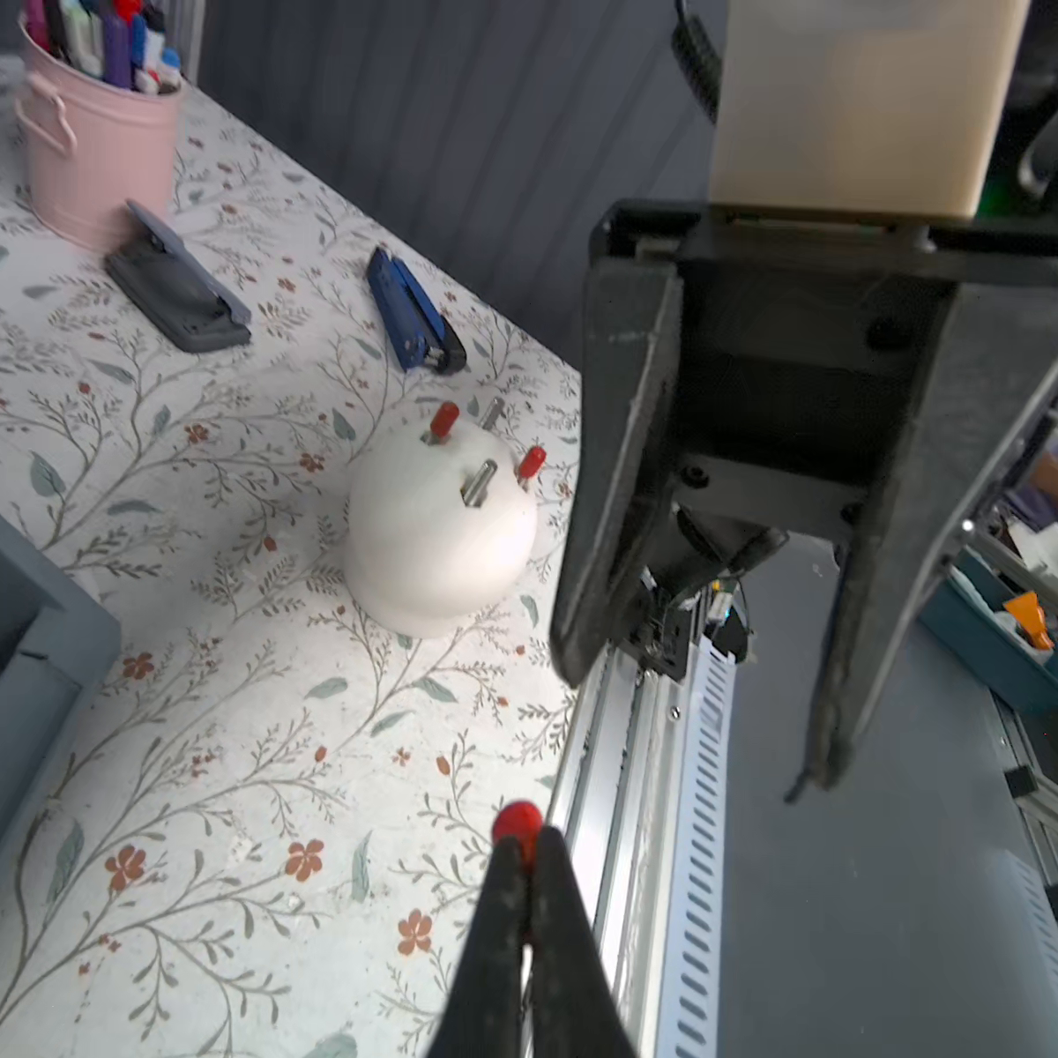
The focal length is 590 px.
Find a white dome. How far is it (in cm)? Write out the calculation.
Pixel: (443, 541)
Opposite edges: (352, 595), (512, 455)
Span in pixels = √((512 - 352)² + (595 - 455)²) = 213 px
Physical span ≈ 13.0 cm
Distance from the camera = focal length × physical span / span in pixels = 590 × 13.0 / 213 = 36.0 cm
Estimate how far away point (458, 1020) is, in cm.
6.2
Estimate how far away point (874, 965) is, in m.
0.413
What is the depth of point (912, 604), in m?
0.095
